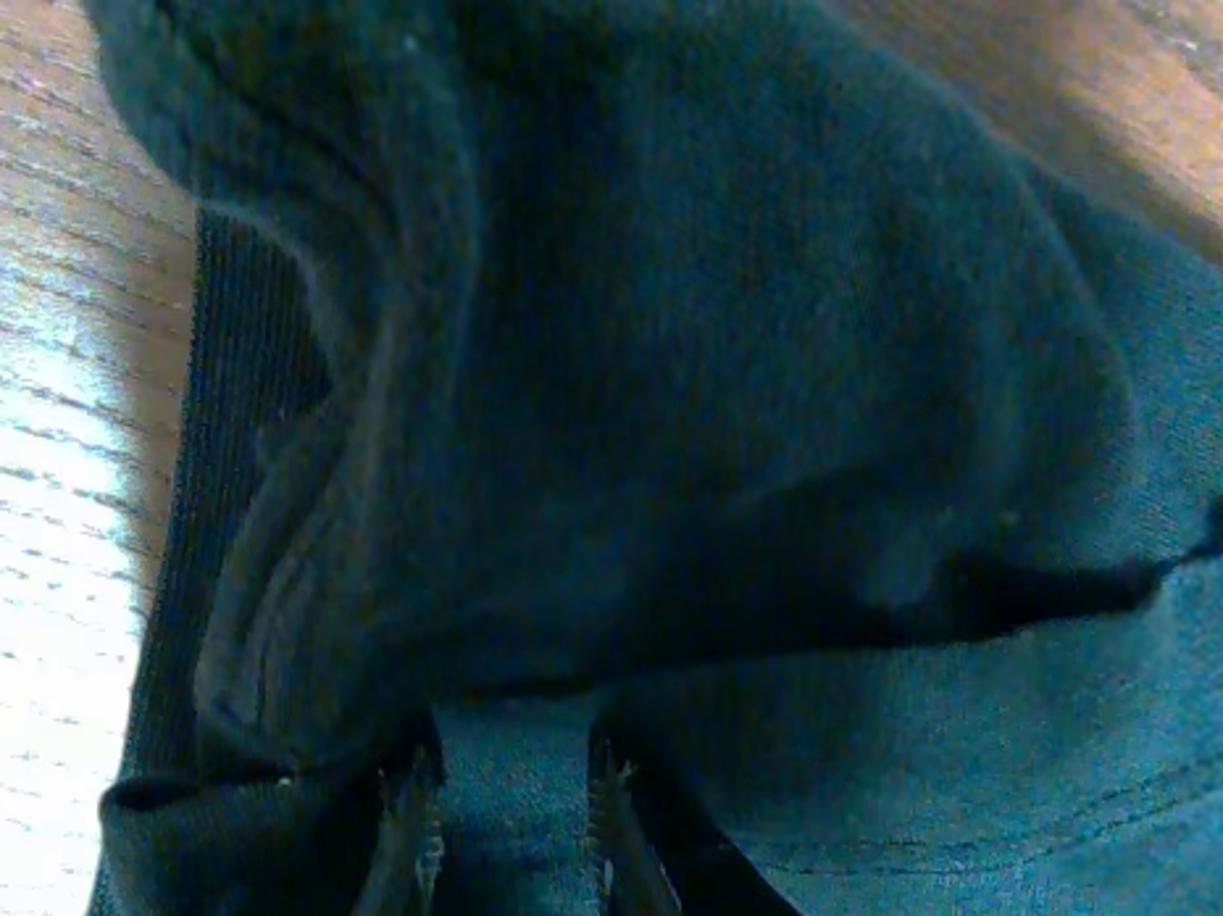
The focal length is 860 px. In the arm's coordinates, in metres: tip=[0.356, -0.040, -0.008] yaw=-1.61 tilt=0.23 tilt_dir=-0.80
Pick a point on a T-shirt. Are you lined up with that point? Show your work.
T-shirt: at (758, 456)
Where the gripper would land: (504, 778)
Gap right in the image: about 0.026 m
Gap up in the image: about 0.037 m
Image right, in the arm's axes = (cos(yaw), sin(yaw)) = (cos(-1.61), sin(-1.61)) = (-0.039, -0.999)
Image up, in the arm's axes = (-sin(yaw), cos(yaw)) = (0.999, -0.039)
Move = gap right * image right + gap up * image up = 0.026 * (-0.039, -0.999) + 0.037 * (0.999, -0.039) = (0.036, -0.027) m
New position = tip + move = (0.356, -0.040) + (0.036, -0.027) = (0.392, -0.067) m
Distance to move = sqrt(0.036^2 + (-0.027)^2) = 0.045 m
Lined up (within 0.02 m)? 0.045 >= 0.02, so no
